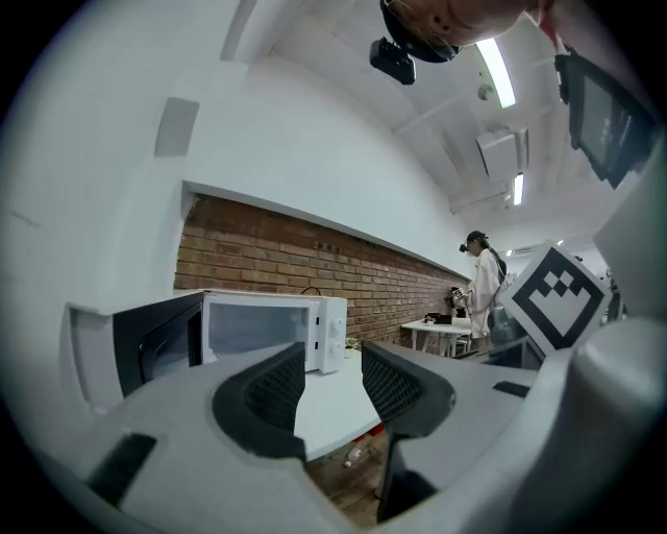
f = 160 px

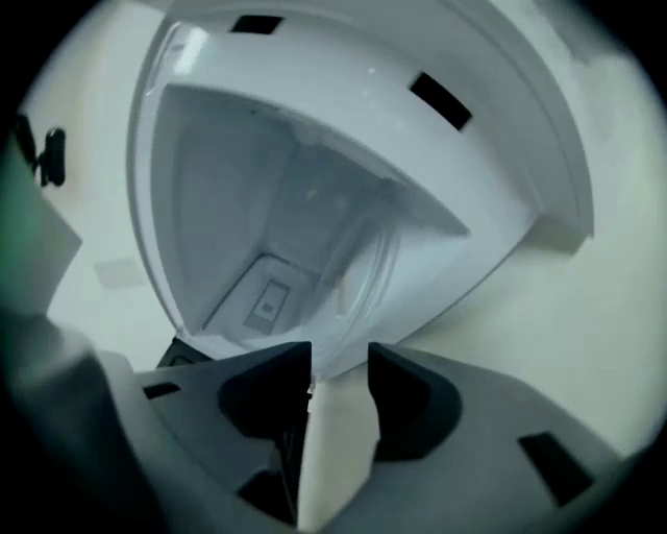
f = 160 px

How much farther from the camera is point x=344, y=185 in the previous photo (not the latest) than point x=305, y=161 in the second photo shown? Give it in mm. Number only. 671
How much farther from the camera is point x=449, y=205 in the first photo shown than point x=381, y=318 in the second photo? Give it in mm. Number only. 2656
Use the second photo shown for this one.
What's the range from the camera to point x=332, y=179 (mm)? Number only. 289
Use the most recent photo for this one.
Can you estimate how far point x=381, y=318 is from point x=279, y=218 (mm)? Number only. 322
